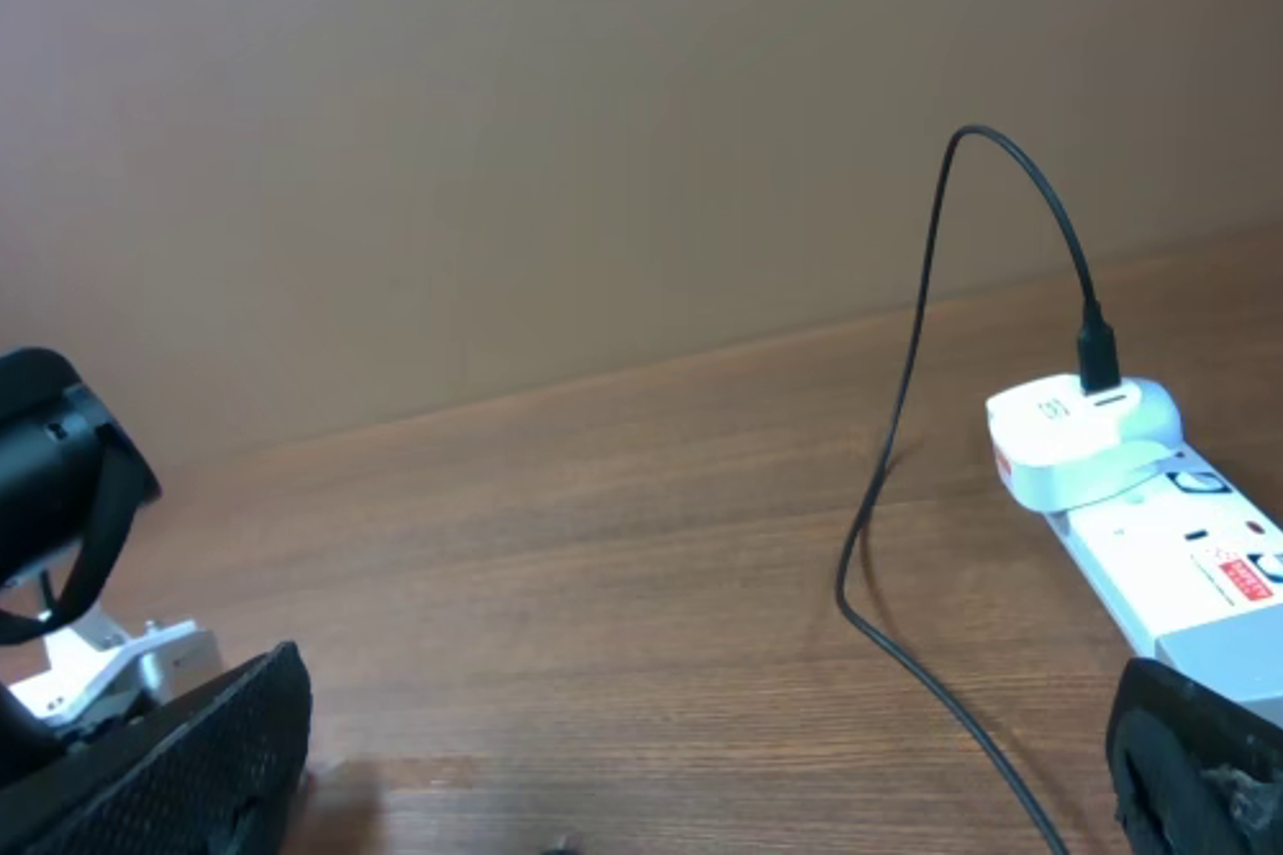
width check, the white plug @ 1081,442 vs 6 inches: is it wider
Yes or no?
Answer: no
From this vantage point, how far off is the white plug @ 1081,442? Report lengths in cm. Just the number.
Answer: 31.7
